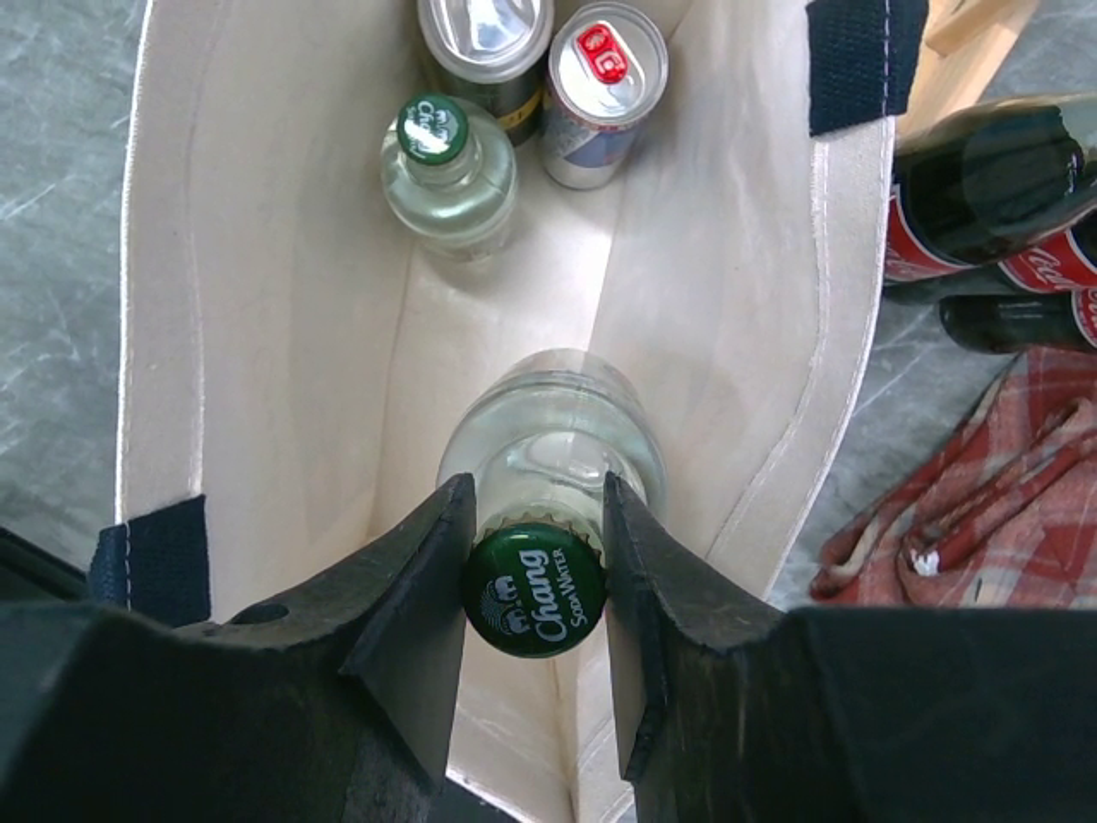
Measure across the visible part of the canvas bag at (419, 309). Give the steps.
Real size ≈ 19.5 cm
Edge pixels: (124, 309), (875, 309)
Apparent size = 875 − 124 = 751 px
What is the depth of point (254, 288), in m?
0.228
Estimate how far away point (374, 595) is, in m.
0.083
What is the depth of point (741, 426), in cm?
23.6
